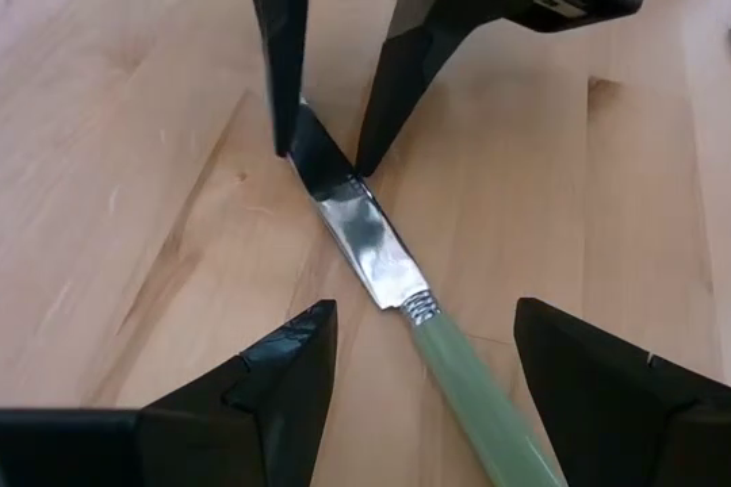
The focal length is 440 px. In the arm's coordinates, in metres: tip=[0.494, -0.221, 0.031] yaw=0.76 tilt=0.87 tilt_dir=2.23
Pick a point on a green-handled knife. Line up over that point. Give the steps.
Green-handled knife: at (500, 434)
Where the gripper would land: (408, 352)
Offset right in the picture ≈ 0.025 m
Offset up in the picture ≈ -0.023 m
Picture right, in the arm's axes = (cos(yaw), sin(yaw)) = (cos(0.76), sin(0.76)) = (0.725, 0.689)
Picture up, in the arm's axes = (-sin(yaw), cos(yaw)) = (-0.689, 0.725)
Move = offset right × picture right + offset up × picture up = 0.025 × (0.725, 0.689) + (-0.023) × (-0.689, 0.725) = (0.034, 0.001) m
Target = tip + move = (0.494, -0.221) + (0.034, 0.001) = (0.528, -0.220) m
Distance to move = √(0.034² + 0.001²) = 0.034 m
Lined up to begin with (within 0.02 m)? 0.034 ≥ 0.02, so no
